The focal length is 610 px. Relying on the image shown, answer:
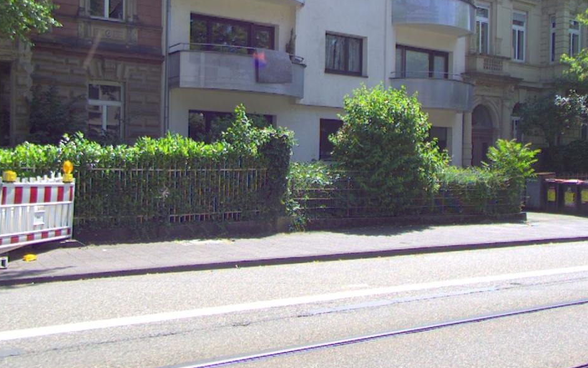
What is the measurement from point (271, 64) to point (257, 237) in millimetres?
8550

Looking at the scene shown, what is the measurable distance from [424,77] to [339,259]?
1465cm

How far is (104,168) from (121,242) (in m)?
1.61

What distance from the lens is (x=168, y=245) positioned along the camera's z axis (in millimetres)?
9748

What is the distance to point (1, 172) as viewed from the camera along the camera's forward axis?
8266 millimetres

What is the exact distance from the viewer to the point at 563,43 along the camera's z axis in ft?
93.3

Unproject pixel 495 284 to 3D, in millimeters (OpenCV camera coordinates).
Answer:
(2377, 1152, 7688)

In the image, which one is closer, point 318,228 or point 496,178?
point 318,228

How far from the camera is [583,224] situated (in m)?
15.4

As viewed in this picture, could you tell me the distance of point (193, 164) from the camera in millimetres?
12038

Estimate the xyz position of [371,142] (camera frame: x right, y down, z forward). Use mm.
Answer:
(1789, -949, 14796)

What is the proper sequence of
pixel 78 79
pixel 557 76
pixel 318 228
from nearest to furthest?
pixel 318 228
pixel 78 79
pixel 557 76

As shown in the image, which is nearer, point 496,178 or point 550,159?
point 496,178

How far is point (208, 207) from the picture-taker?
12.2 m

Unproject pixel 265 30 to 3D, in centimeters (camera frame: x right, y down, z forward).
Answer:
(-105, -528, 2185)

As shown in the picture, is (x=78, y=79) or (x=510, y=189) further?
(x=510, y=189)

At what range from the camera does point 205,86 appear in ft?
60.7

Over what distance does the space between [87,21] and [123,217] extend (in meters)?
7.58

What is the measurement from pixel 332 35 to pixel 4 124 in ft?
38.2

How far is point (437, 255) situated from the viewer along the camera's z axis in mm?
10084

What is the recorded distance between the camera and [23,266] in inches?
305

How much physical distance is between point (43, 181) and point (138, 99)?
826 centimetres

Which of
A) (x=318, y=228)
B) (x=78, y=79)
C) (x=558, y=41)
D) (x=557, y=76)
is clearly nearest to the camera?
(x=318, y=228)
